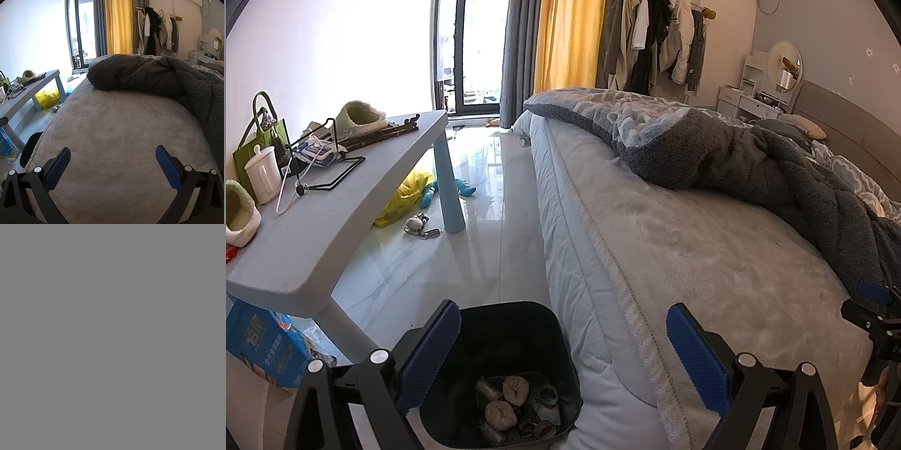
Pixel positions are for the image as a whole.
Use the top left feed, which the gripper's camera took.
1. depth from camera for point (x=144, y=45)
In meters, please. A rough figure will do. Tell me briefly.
The camera sees point (x=144, y=45) at a depth of 1.44 meters.
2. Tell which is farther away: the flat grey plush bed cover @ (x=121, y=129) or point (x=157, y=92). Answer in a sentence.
As for the flat grey plush bed cover @ (x=121, y=129) and point (x=157, y=92), the farther away is point (x=157, y=92).
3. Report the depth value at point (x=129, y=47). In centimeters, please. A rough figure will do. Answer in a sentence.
In this image, the depth of point (x=129, y=47) is roughly 169 centimeters.
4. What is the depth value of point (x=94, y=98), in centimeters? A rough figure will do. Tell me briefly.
The range from the camera to point (x=94, y=98) is 36 centimeters.
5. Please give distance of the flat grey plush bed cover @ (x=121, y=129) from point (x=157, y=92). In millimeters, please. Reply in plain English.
Straight-line distance, the flat grey plush bed cover @ (x=121, y=129) to point (x=157, y=92): 230 millimeters.
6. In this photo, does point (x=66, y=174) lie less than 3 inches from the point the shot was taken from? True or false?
False.
